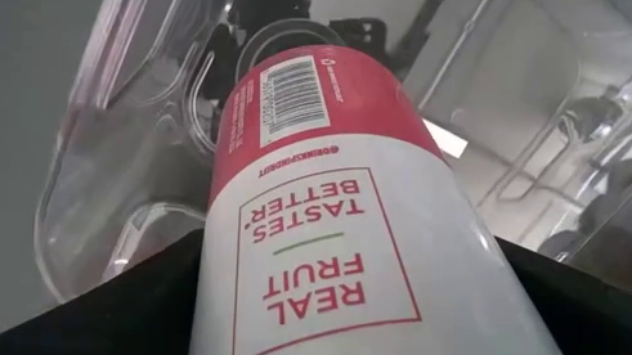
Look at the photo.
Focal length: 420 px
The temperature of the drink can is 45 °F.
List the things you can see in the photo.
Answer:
A drink can, clear plastic containers and dark gripper parts at the lower edges are in view.
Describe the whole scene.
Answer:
A white and pinkish-red can with upside-down printing fills the middle of the view, between dark gripper parts at the lower edges. Behind it are clear, shiny plastic containers with some dark shapes showing among them, against a grey background.
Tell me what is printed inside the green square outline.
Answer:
The outline is red; it reads "Real fruit tastes better."
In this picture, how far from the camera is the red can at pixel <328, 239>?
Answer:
About 6.3 centimetres
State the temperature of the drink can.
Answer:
45 °F
